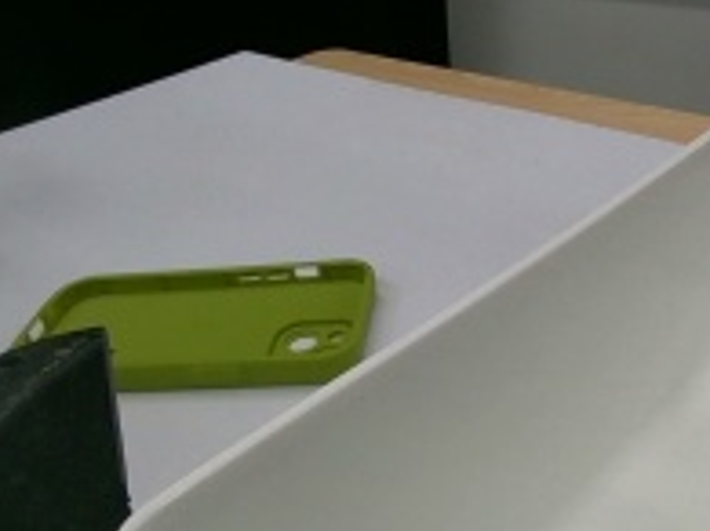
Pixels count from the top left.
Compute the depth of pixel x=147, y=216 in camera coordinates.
Maybe 0.479 m.

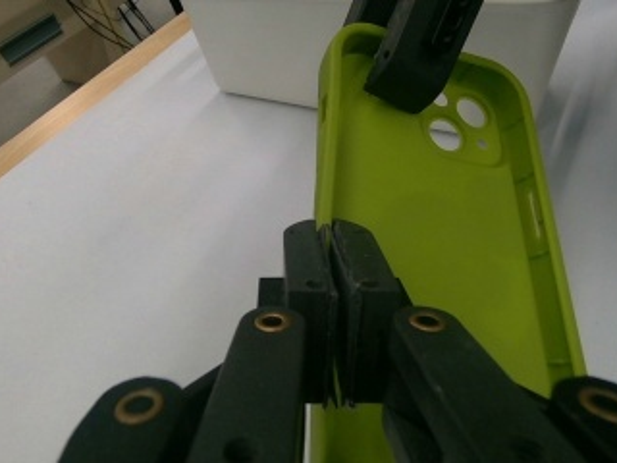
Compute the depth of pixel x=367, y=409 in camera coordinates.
Maybe 0.089 m.

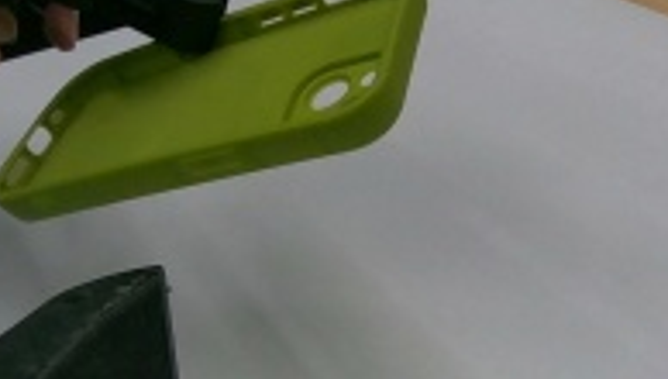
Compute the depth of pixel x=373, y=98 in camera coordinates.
Maybe 0.203 m.

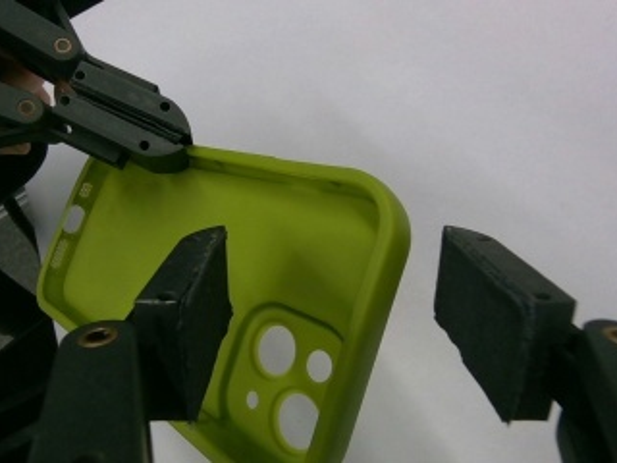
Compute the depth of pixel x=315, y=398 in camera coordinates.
Maybe 0.098 m.

